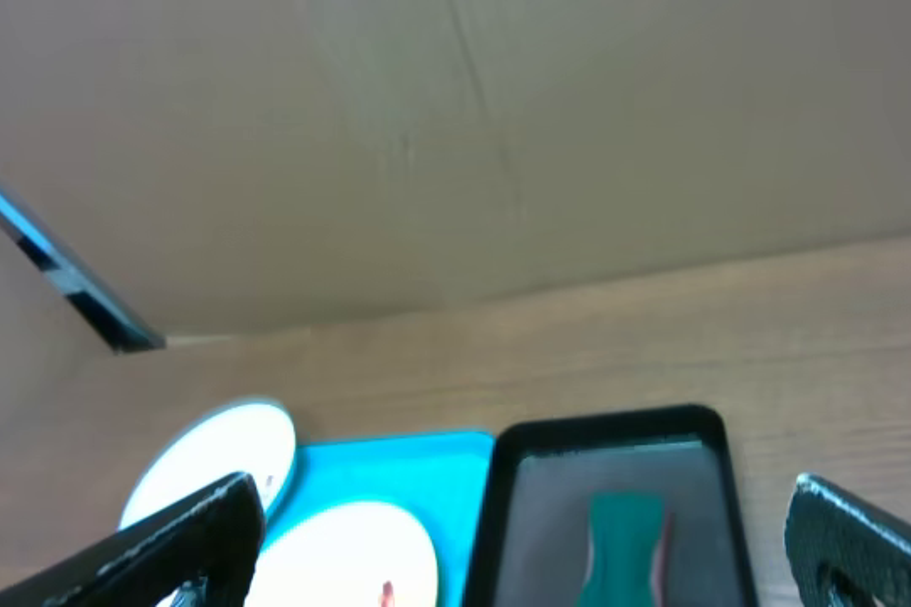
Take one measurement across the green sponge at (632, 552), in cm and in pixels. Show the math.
Real size ≈ 4.6 cm
Opposite edges: (592, 548), (660, 555)
Size in pixels = √((660 - 592)² + (555 - 548)²) = 68 px
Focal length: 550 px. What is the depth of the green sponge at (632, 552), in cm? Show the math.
Distance from the camera = focal length × real size / size in pixels = 550 × 4.6 / 68 = 37.2 cm
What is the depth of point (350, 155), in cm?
62.5
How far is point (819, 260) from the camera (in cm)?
58.5
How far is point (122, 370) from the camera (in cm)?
88.7
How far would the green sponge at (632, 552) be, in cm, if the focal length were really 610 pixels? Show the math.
Distance from the camera = focal length × real size / size in pixels = 610 × 4.6 / 68 = 41.3 cm
